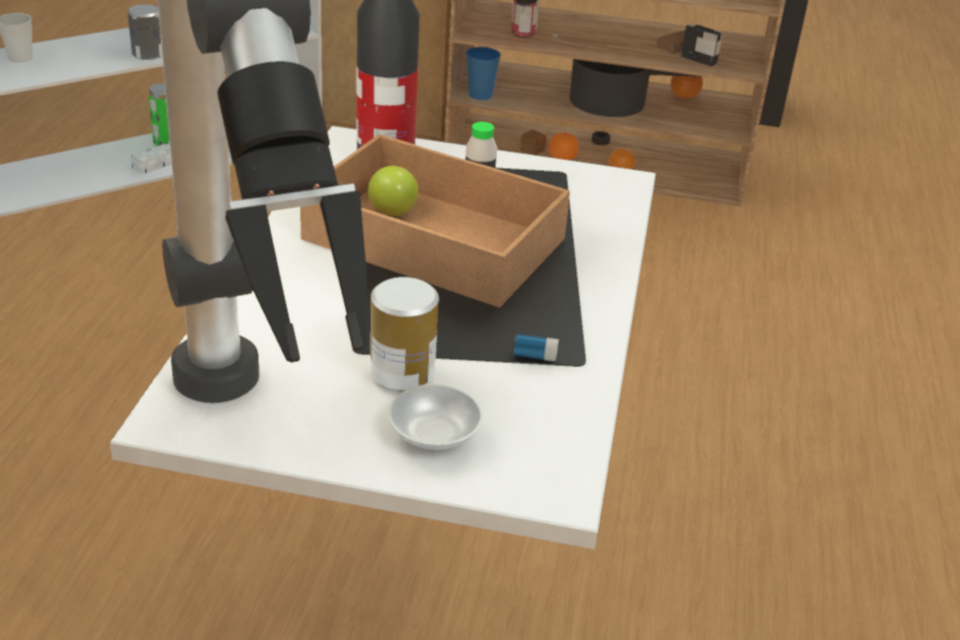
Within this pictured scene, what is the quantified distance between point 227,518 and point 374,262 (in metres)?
0.669

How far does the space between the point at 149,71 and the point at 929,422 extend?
2.345 meters

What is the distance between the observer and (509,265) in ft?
4.866

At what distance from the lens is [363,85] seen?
5.568 feet

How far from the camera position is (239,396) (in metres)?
1.320

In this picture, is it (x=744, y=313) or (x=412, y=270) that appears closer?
(x=412, y=270)

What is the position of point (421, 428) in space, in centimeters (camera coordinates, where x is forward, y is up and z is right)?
(129.6, -11.8, -6.4)

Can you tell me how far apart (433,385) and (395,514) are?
76.9cm

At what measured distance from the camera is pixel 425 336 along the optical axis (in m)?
1.313

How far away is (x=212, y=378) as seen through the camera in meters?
1.295

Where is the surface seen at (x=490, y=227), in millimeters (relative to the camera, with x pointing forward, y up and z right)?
(1655, 128, 15)

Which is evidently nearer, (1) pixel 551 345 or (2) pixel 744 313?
(1) pixel 551 345

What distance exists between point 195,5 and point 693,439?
5.081ft

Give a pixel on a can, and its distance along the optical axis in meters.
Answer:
(403, 333), 1.299 meters

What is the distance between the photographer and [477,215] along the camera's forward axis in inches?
66.13

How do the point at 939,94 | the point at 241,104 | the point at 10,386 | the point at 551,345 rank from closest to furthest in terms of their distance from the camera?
1. the point at 241,104
2. the point at 551,345
3. the point at 10,386
4. the point at 939,94

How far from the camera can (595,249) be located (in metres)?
1.635

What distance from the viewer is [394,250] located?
153.5 cm
